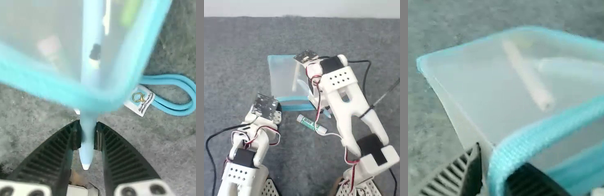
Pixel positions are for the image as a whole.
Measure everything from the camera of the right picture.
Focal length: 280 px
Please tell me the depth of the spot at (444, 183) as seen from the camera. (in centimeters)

9.7 centimeters.

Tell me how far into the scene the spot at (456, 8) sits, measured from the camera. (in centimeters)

34.0 centimeters.

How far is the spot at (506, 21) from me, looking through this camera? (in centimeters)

31.0 centimeters.

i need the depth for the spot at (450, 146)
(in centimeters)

22.3 centimeters.

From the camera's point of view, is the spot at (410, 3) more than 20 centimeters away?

Yes.

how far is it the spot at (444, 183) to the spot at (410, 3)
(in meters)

0.318 meters.

